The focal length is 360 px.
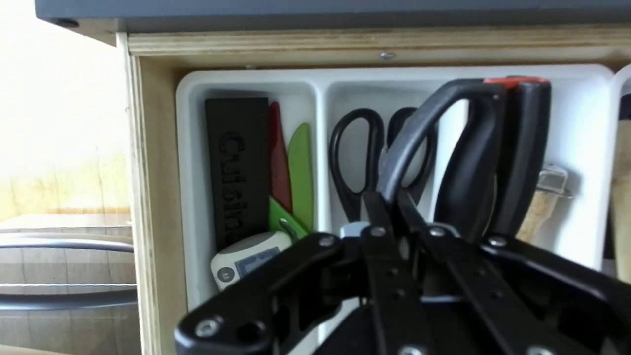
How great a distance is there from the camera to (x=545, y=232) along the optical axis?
0.910 ft

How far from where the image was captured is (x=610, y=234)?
257 mm

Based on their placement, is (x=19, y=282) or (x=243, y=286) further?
(x=19, y=282)

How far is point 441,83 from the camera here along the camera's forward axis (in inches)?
9.63

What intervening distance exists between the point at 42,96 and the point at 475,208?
1.27 m

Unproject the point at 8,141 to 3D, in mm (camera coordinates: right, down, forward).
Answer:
(-906, -110, 1062)

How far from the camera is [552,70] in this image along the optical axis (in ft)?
0.76

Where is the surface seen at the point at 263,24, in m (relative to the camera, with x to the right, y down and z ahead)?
(-0.028, -0.078, 0.183)

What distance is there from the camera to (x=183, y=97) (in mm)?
243

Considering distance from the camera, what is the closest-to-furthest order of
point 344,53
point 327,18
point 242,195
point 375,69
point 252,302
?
point 252,302 < point 327,18 < point 344,53 < point 375,69 < point 242,195

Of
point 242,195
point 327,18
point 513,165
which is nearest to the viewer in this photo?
point 513,165

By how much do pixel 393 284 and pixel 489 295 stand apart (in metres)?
0.02

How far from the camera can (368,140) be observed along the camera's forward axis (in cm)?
26.1

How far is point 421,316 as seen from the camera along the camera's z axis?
79 millimetres

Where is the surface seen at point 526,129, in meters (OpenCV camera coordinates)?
(0.085, -0.020, 0.148)

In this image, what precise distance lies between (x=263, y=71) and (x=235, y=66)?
0.02m

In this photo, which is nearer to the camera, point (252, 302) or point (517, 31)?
point (252, 302)

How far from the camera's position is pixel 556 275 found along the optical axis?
10.2 centimetres

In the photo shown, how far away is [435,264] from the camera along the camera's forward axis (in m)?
0.11

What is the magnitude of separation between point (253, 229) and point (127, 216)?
3.068 ft

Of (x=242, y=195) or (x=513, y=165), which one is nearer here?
(x=513, y=165)

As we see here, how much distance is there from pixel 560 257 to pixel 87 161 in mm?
1208

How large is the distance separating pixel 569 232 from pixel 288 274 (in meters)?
0.25
